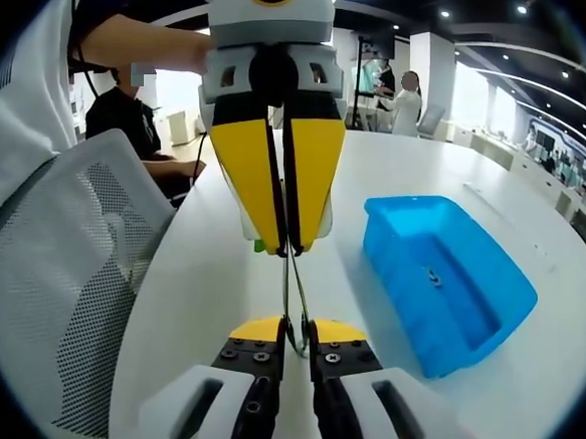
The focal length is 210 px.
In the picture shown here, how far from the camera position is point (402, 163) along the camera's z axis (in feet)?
1.467

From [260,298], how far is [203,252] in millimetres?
87

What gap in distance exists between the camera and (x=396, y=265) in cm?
14.8

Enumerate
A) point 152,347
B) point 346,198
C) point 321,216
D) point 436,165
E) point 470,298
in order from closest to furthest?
point 321,216 → point 152,347 → point 470,298 → point 346,198 → point 436,165

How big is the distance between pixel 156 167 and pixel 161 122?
2.764m

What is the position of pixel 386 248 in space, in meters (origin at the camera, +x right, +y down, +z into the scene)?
(0.077, 0.024, 0.163)

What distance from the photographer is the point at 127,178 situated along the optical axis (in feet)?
0.698

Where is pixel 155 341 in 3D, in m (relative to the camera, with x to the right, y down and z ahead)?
(-0.110, 0.096, 0.122)

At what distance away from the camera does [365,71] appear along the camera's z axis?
1459 mm

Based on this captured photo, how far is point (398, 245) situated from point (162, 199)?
0.959ft

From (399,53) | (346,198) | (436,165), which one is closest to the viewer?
(346,198)

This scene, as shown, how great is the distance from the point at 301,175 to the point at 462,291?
20.2 cm

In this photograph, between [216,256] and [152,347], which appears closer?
[152,347]

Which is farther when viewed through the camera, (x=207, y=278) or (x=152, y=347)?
(x=207, y=278)

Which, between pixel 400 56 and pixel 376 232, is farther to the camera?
pixel 400 56

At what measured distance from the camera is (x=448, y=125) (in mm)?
2707

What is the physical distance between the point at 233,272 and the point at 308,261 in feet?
0.234

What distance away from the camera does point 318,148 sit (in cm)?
7.7

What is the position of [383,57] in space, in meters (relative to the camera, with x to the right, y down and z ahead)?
(0.748, -1.372, 1.286)

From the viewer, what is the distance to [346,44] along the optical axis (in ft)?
9.510

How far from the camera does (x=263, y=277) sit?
18.5 centimetres

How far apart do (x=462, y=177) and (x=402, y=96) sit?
1.702m

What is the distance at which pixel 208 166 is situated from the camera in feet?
1.389
